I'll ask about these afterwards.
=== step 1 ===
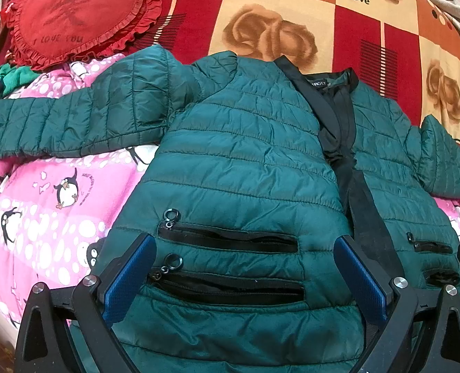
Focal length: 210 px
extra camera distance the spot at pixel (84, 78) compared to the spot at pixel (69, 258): 17.9 centimeters
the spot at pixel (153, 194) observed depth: 18.2 centimeters
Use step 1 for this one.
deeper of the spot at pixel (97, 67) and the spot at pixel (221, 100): the spot at pixel (97, 67)
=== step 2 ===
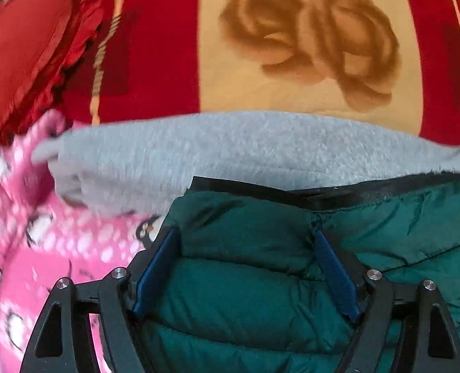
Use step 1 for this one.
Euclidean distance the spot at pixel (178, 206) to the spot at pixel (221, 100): 17.6 centimeters
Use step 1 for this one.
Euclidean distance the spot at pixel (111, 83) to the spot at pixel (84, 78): 15.7 centimeters
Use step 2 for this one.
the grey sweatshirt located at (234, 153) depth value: 17.3 centimeters
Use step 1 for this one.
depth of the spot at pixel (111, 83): 26.0 centimeters
